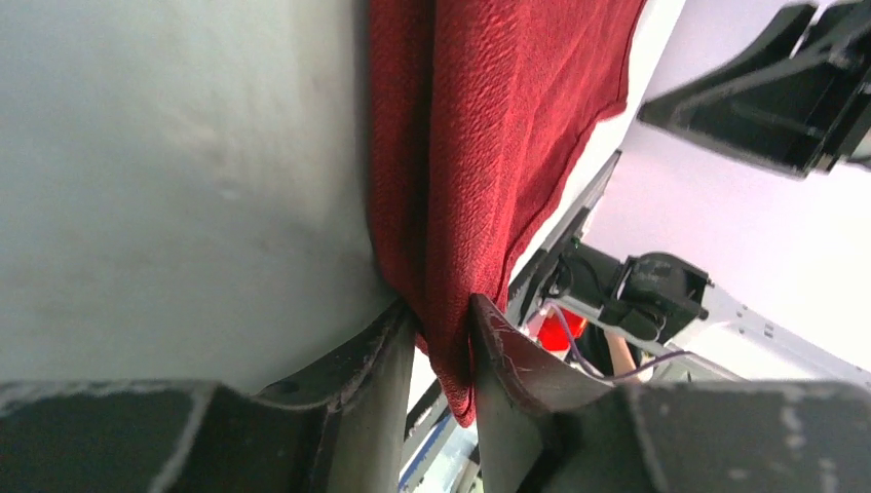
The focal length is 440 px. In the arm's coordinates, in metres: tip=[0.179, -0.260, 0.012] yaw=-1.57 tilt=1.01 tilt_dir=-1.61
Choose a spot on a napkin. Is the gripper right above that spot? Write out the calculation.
Napkin: pixel (483, 154)
Where the gripper would land: (412, 290)
Gap right in the picture ~ 0.007 m
Gap up in the picture ~ 0.062 m
Picture right, in the arm's axes = (cos(yaw), sin(yaw)) = (cos(-1.57), sin(-1.57)) = (0.001, -1.000)
Picture up, in the arm's axes = (-sin(yaw), cos(yaw)) = (1.000, 0.001)
Move = gap right * picture right + gap up * picture up = 0.007 * (0.001, -1.000) + 0.062 * (1.000, 0.001) = (0.062, -0.007) m
New position = tip + move = (0.179, -0.260) + (0.062, -0.007) = (0.241, -0.267) m
Length of the move = sqrt(0.062**2 + (-0.007)**2) = 0.062 m
Lined up (within 0.02 m)? 0.062 >= 0.02, so no
